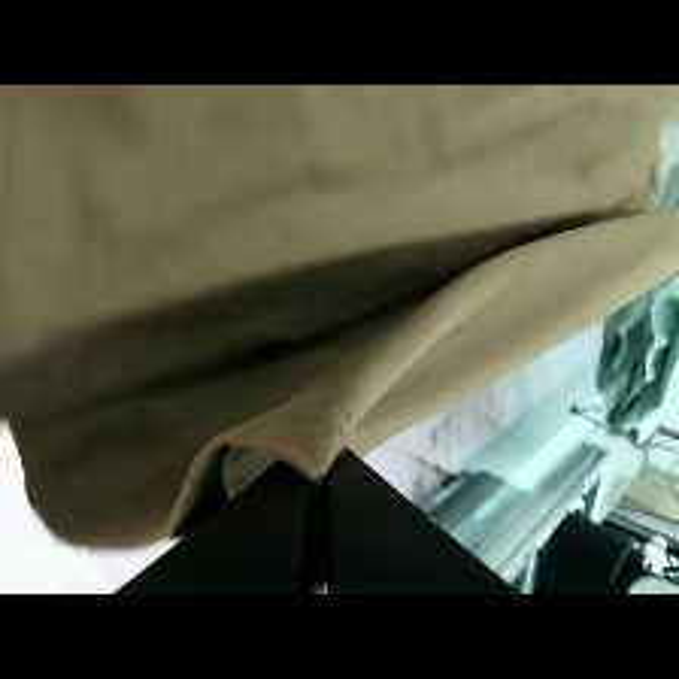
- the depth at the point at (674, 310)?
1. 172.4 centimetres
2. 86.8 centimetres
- 2
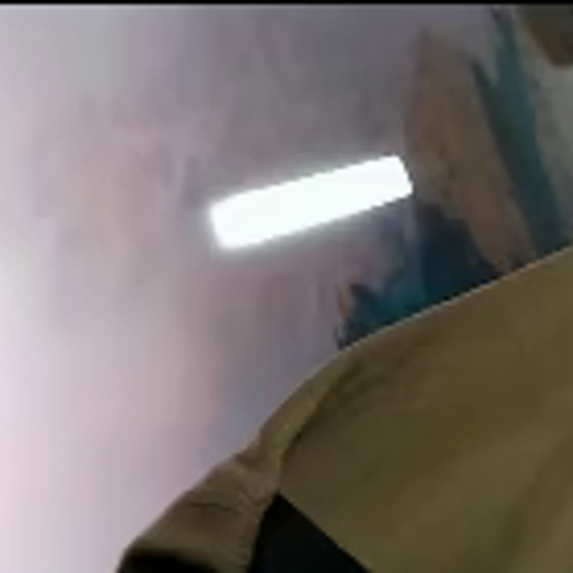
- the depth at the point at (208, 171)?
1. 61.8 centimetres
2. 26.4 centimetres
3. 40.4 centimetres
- 1
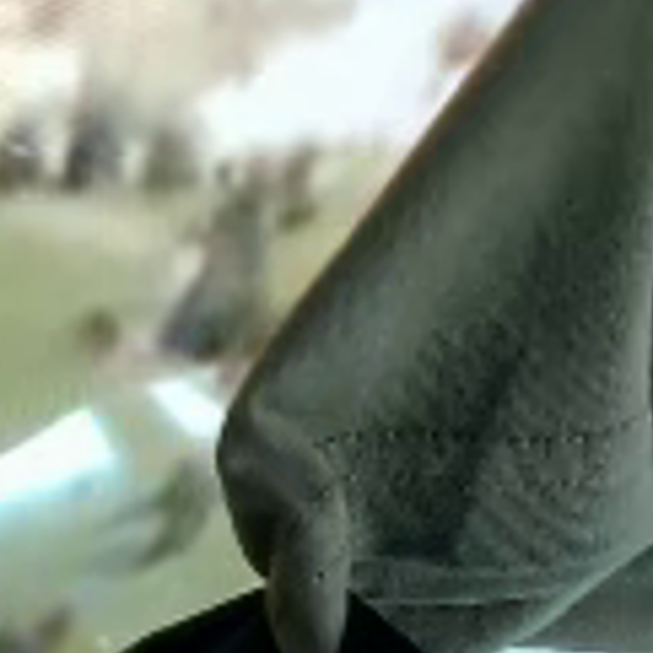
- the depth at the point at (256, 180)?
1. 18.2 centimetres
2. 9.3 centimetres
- 1
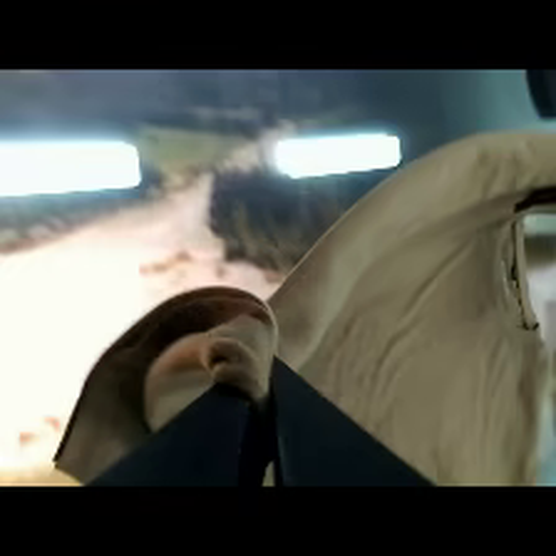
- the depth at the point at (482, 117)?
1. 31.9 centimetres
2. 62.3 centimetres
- 2
